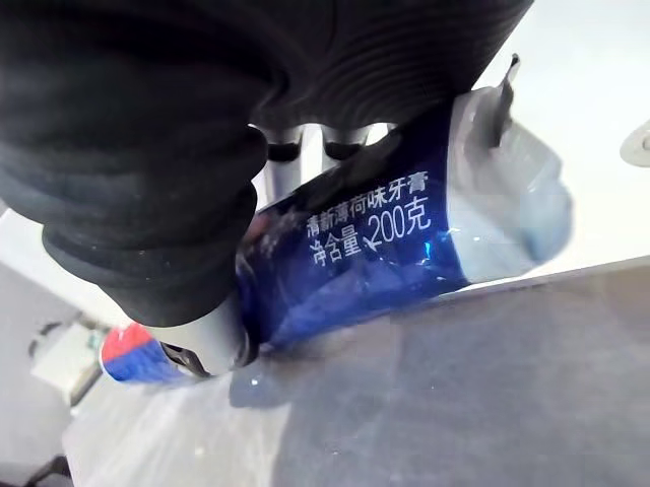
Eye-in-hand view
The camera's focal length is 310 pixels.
How far back from the lens is pixel (x=581, y=424)? A rough figure will do. Answer: approx. 9cm
If I drew a straight line from pixel (x=417, y=167) to pixel (x=130, y=272), how long would it be? A rough figure will do. Answer: approx. 7cm
Pixel (x=417, y=167) is how far from the camera? A rough figure will do. Answer: approx. 8cm
Distance of pixel (x=272, y=263) from the lens? A rough figure will do. Answer: approx. 12cm
I'd like to know the distance between pixel (x=246, y=172) and pixel (x=34, y=148). A rough figure will do. Answer: approx. 3cm
What depth would a depth sensor at the camera report for pixel (x=34, y=148)? A rough figure will do. Answer: approx. 4cm
